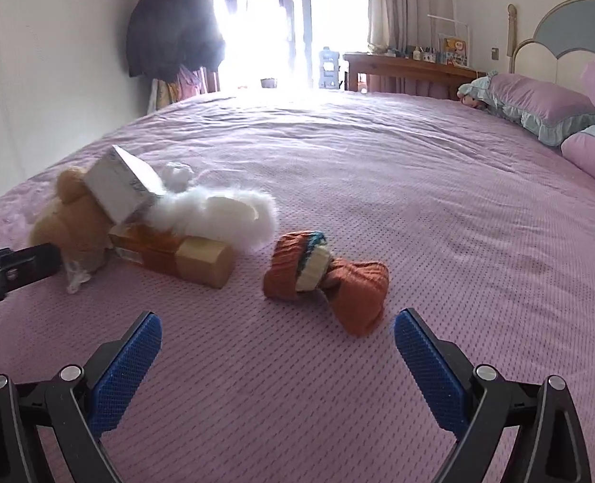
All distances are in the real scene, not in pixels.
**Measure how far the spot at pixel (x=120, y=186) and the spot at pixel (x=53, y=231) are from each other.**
approximately 0.065 m

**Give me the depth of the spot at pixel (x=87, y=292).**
approximately 0.195 m

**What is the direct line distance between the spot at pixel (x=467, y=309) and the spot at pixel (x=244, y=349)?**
approximately 0.162 m

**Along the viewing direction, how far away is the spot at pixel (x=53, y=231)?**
approximately 0.161 m

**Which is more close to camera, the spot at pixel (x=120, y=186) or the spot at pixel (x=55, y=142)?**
the spot at pixel (x=120, y=186)

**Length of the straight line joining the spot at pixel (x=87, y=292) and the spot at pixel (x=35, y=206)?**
approximately 0.293 m

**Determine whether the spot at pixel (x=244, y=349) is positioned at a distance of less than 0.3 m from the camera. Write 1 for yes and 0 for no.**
1

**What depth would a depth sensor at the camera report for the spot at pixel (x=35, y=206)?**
approximately 0.325 m

